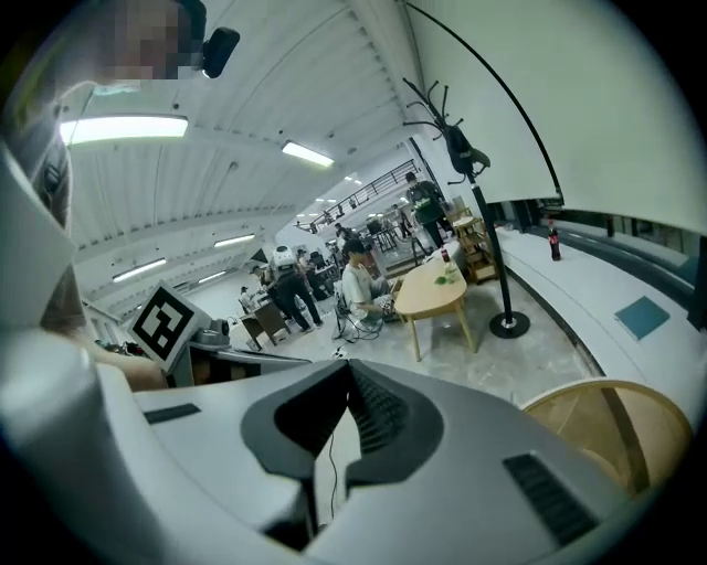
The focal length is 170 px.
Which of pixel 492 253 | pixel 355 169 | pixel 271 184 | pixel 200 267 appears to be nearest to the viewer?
pixel 492 253

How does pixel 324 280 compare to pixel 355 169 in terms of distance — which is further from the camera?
pixel 324 280

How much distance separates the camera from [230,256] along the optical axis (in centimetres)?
452.1

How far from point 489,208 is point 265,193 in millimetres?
4225

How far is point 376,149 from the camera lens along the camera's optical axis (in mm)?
3196

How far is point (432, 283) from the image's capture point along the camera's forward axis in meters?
1.207

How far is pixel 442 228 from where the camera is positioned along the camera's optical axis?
2.899 metres

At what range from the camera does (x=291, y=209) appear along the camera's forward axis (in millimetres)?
4602

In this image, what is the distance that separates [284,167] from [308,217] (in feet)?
7.189

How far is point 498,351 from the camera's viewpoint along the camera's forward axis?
2.664 ft

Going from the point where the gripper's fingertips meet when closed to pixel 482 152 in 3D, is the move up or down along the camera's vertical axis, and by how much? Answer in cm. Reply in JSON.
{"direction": "up", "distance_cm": 77.5}

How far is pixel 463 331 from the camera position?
45.82 inches

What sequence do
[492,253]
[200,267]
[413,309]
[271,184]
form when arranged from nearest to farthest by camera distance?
[413,309] < [492,253] < [271,184] < [200,267]

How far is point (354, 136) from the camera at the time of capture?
2.626 metres

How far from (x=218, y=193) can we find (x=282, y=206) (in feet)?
6.867

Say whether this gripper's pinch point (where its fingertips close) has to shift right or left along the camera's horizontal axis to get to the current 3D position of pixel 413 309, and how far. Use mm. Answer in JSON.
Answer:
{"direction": "right", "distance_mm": 397}

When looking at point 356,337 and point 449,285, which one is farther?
point 356,337

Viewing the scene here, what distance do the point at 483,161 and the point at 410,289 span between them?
1.009 metres

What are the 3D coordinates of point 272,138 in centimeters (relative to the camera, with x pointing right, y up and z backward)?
(-112.2, 204.6, -184.4)

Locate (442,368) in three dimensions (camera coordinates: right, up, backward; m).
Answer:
(0.615, -0.586, -0.963)

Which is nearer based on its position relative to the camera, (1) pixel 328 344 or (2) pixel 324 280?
(1) pixel 328 344

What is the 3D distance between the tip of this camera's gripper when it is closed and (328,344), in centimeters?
212.9

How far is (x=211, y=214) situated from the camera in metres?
2.740

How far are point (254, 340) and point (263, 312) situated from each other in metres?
0.760

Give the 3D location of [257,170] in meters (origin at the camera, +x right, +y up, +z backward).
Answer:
(-1.599, 1.908, -2.373)

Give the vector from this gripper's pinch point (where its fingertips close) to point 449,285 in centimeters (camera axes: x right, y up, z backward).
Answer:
(67.0, 2.1, -92.4)

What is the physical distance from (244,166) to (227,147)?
0.757 m
